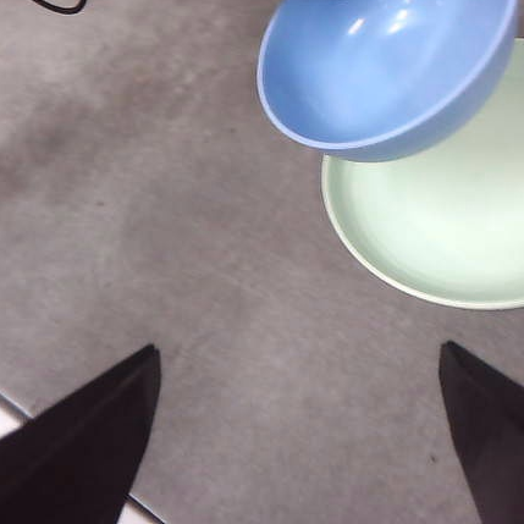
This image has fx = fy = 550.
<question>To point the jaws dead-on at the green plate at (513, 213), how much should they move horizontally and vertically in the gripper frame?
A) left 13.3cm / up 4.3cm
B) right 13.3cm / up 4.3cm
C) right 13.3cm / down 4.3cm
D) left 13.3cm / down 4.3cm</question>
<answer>C</answer>
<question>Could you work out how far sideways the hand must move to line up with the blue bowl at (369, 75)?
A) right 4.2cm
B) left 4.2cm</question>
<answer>A</answer>
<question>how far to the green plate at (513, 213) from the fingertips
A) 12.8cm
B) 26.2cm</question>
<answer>B</answer>
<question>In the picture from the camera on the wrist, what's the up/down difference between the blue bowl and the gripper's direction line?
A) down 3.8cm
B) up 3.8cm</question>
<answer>B</answer>
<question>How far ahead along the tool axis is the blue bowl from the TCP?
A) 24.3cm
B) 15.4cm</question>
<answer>A</answer>
